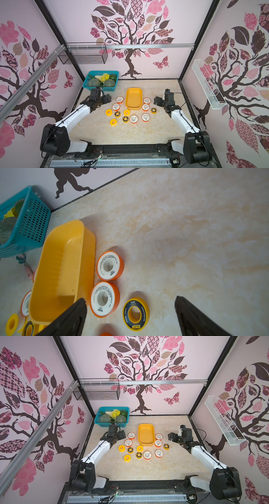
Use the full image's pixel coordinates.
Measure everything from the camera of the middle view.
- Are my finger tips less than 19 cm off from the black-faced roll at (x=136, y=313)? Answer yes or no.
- Yes
